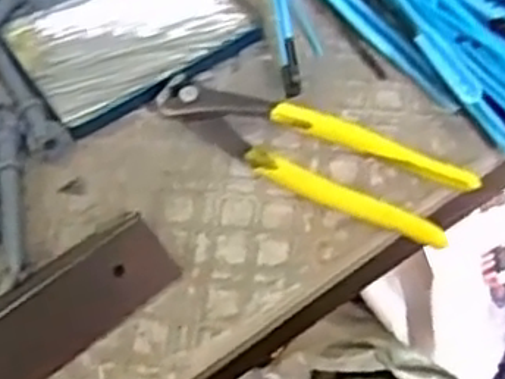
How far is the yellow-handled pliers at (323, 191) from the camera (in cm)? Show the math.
Edges: (180, 75), (469, 190)
Actual span across the view ≈ 15.9 cm
Span in the image = sqrt((469 - 180)^2 + (190 - 75)^2) = 311 px
Focal length ≈ 910 px
Depth = focal length * actual span / span in the image = 910 * 15.9 / 311 = 46.5 cm
